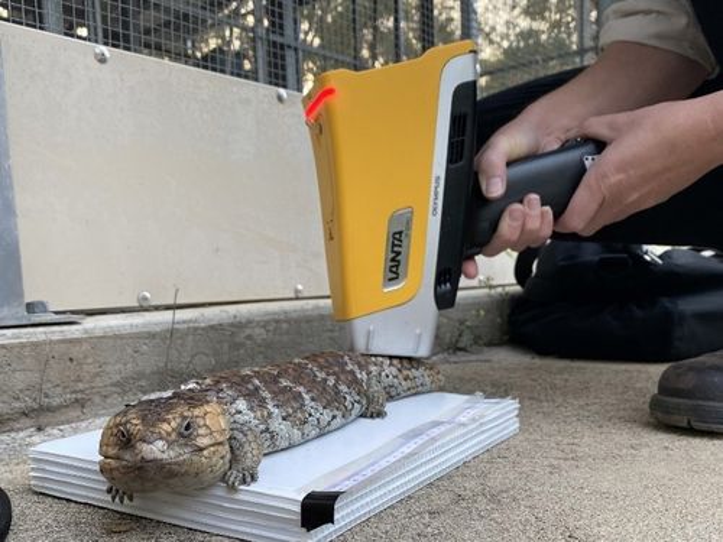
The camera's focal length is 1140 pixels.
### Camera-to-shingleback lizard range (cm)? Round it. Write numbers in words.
Eighty centimetres.

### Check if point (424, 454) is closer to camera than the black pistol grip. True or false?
True.

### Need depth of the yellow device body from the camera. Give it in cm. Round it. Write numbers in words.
Ninety centimetres.

